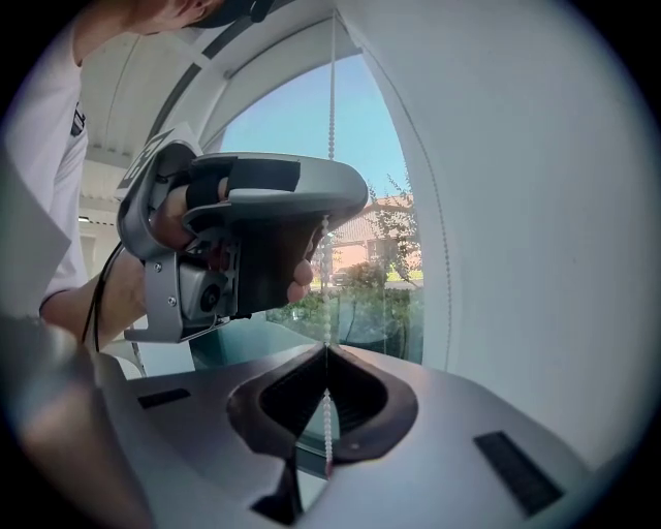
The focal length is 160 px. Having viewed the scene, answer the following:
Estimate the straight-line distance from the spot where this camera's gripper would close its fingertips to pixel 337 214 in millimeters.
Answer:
91

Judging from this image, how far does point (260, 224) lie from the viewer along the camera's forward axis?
0.339 ft

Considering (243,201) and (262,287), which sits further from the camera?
(262,287)

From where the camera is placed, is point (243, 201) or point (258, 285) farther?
point (258, 285)

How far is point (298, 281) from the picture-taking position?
4.66 inches

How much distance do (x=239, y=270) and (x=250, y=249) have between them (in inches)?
0.76

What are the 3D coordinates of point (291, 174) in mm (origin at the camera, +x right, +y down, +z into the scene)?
(-23, -56, 84)

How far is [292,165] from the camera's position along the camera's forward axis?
8.4 cm

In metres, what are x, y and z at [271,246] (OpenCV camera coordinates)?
(-0.046, -0.016, 0.115)

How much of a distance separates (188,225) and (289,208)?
76 mm

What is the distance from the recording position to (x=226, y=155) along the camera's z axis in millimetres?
78

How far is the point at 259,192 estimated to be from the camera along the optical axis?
3.20 inches

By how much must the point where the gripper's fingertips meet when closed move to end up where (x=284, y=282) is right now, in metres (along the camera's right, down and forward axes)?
(-0.029, -0.041, 0.014)

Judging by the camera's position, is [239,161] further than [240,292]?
No

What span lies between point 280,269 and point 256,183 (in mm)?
64

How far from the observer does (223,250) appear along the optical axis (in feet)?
0.37

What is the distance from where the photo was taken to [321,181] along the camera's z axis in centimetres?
9.2

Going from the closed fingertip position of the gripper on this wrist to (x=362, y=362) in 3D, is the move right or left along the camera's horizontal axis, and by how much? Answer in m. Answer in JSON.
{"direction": "right", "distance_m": 0.021}

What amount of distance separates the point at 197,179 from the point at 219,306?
96mm

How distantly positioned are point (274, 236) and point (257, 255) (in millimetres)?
20

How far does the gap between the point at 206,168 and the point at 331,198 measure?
0.09m

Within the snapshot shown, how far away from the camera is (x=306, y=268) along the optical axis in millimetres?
117

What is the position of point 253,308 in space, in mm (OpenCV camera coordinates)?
(-64, 34, 119)

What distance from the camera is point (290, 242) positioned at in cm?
11.5
